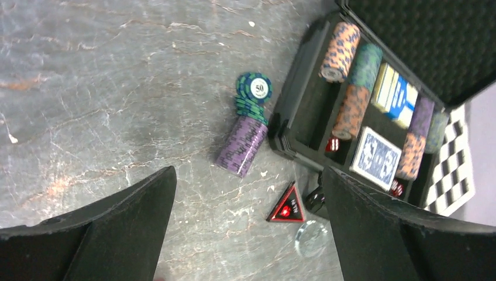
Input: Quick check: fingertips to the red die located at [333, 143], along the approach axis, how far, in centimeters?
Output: 13.6 cm
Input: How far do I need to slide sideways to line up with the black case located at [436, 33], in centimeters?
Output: right: 29.3 cm
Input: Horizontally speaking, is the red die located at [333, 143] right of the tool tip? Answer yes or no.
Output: yes
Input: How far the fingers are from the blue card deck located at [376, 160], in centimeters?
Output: 28.8 cm
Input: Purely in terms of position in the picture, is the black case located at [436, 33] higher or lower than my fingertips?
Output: higher
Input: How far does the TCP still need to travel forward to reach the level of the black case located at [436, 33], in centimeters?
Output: 29.7 cm
